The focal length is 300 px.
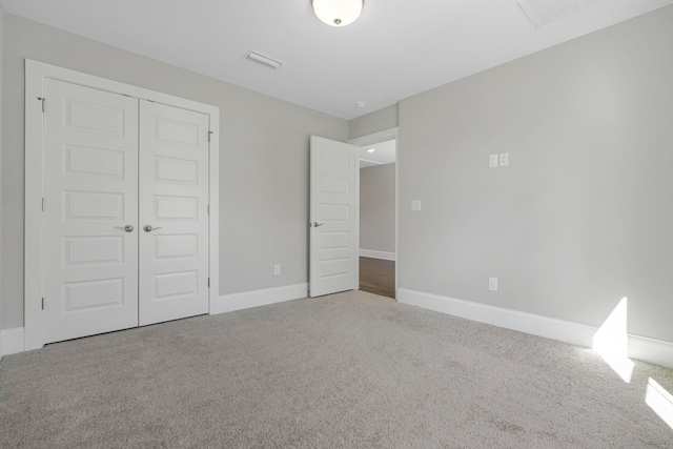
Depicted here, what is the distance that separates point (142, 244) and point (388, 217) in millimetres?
6233

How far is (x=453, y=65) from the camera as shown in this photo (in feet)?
9.80

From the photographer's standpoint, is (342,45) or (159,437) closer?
(159,437)

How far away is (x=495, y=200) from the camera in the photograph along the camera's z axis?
3016 mm

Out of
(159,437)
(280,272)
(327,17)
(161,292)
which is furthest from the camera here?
(280,272)

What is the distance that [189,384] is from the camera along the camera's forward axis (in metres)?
1.87

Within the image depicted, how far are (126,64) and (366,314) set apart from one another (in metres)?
3.38

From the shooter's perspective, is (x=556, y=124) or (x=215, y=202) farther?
(x=215, y=202)

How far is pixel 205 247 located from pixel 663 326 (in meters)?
3.94

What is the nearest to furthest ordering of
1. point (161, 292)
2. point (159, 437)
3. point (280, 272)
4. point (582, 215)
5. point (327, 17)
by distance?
point (159, 437), point (327, 17), point (582, 215), point (161, 292), point (280, 272)

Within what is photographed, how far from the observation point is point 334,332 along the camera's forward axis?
9.05 feet

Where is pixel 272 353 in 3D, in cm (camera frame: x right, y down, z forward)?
(-49, 99, 232)

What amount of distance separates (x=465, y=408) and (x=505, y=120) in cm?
259

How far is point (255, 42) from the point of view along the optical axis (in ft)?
8.60

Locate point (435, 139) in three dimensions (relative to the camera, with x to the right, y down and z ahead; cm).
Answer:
(115, -99, 349)

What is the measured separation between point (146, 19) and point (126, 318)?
8.31 feet

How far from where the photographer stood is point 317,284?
159 inches

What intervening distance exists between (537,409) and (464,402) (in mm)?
378

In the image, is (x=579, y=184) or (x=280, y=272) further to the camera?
(x=280, y=272)

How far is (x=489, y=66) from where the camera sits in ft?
9.87

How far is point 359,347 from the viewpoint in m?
2.44

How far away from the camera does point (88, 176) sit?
8.46ft

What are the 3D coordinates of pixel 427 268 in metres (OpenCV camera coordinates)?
(1.08, 0.52, 3.57)
